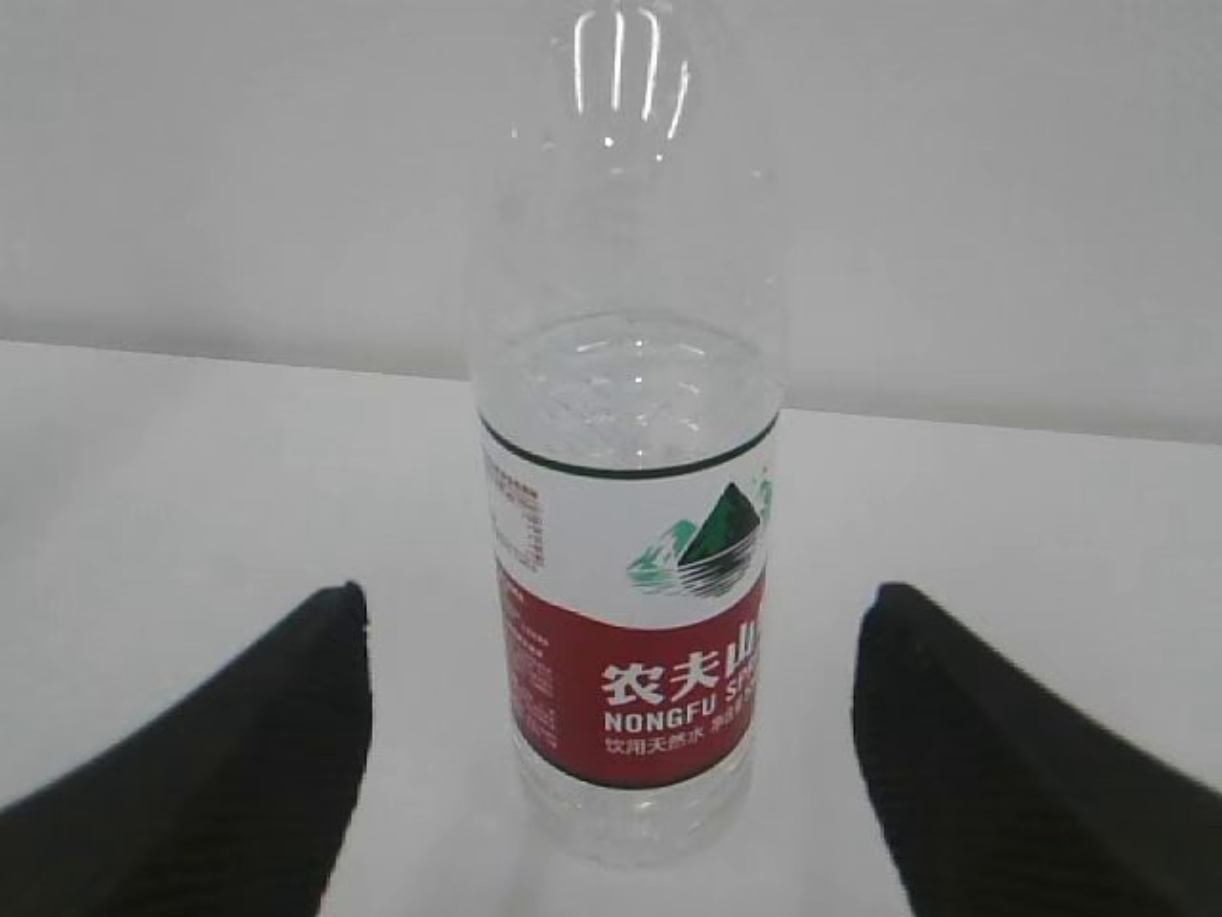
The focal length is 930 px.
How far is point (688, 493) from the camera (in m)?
0.175
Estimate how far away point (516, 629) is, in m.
0.210
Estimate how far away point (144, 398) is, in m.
0.440
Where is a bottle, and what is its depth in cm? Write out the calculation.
Location: (642, 491)
Endpoints: (484, 432), (774, 432)
Size in pixels = 774 - 484 = 290 px
Physical size ≈ 5.7 cm
Distance from the camera = focal length × physical size / size in pixels = 930 × 5.7 / 290 = 18.3 cm
